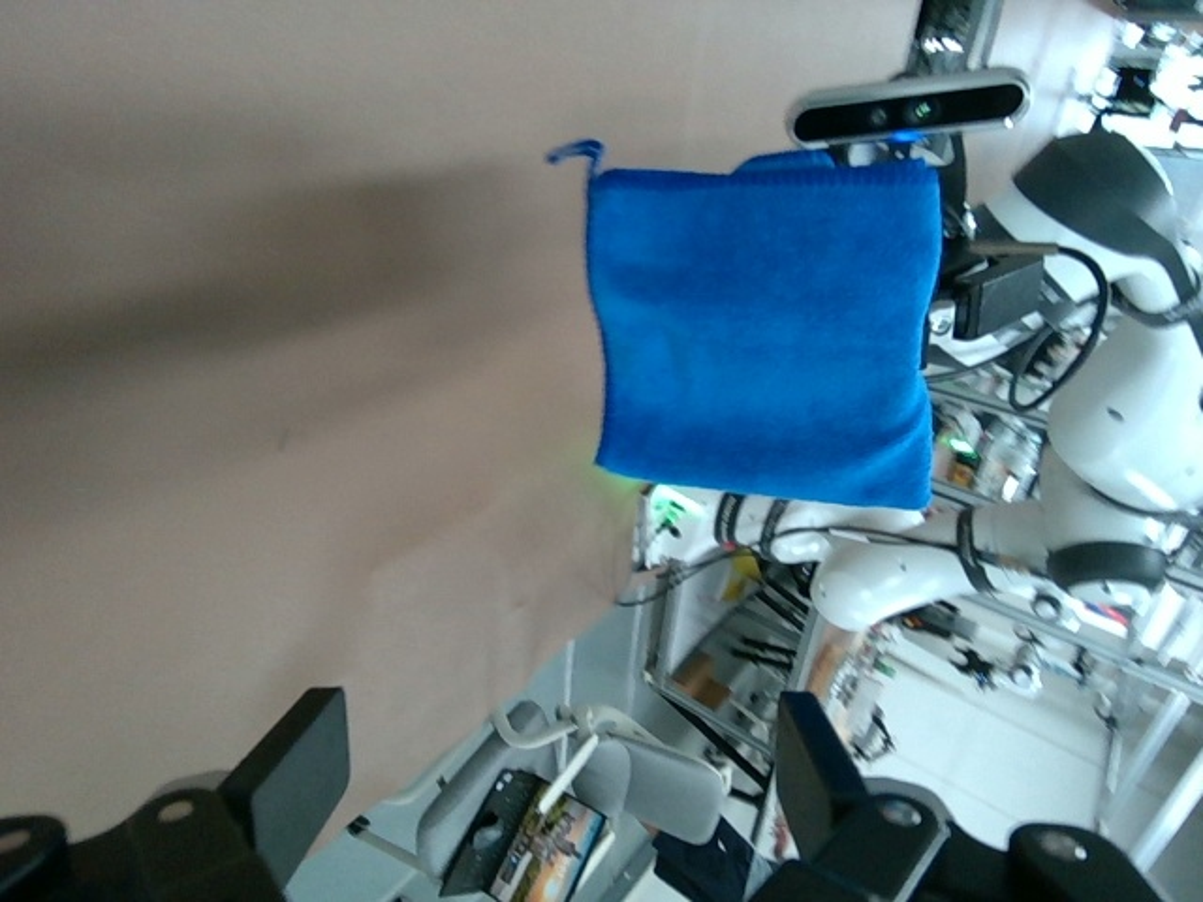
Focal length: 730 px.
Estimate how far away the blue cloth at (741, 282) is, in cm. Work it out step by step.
True size ≈ 13.7 cm
Edge pixels: (731, 491), (747, 165)
Apparent size = sqrt((747 - 731)^2 + (491 - 165)^2) = 326 px
Distance from the camera = focal length * true size / apparent size = 730 * 13.7 / 326 = 30.7 cm
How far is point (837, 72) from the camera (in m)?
1.203
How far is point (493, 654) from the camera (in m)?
0.970
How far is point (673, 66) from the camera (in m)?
0.842
